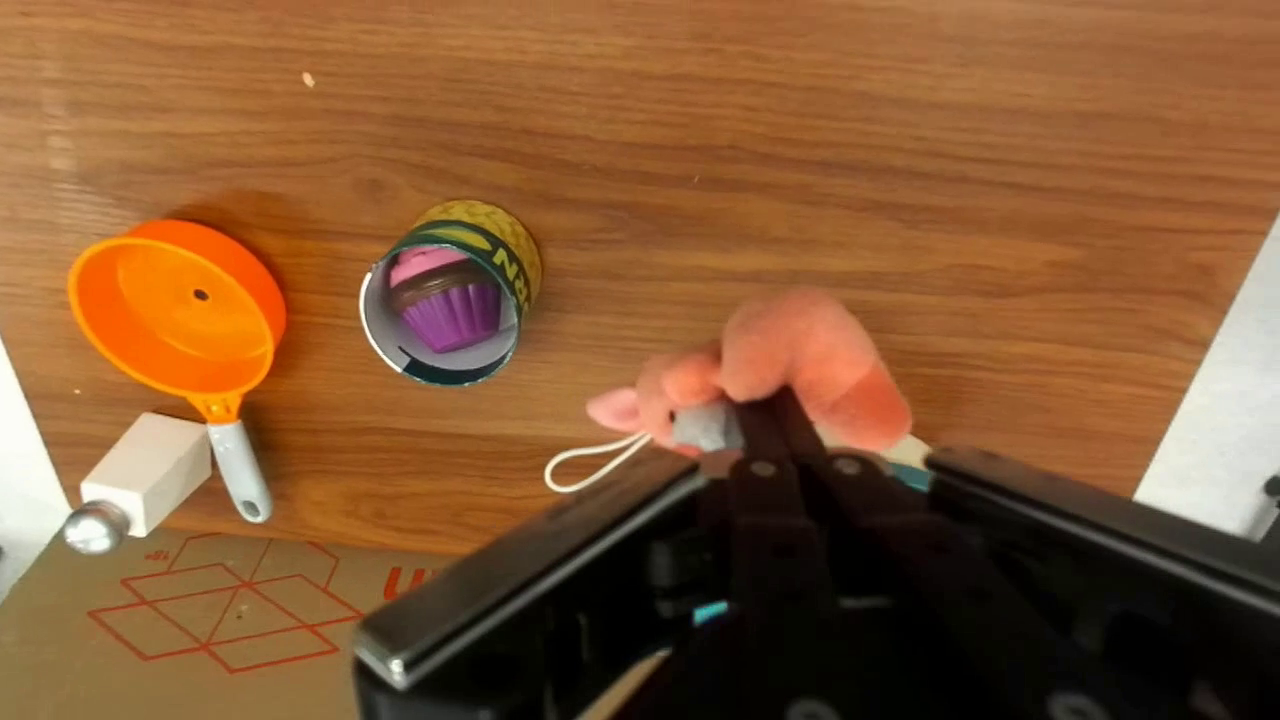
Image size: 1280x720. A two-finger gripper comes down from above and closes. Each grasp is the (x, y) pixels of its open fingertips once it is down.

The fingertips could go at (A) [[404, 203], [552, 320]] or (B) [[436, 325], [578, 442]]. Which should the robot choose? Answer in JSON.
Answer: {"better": "A", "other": "finger_hits_object"}

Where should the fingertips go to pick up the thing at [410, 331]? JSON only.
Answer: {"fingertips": [[375, 226], [544, 340]]}

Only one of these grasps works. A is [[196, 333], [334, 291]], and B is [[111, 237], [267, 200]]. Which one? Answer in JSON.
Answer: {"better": "A", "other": "finger_hits_object"}

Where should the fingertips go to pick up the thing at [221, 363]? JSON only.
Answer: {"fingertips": [[176, 324], [315, 275]]}

